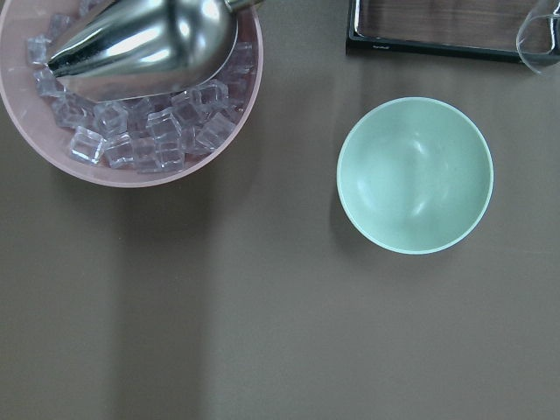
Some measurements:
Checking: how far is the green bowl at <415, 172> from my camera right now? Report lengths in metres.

0.396 metres

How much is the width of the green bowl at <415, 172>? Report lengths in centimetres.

13.4 centimetres

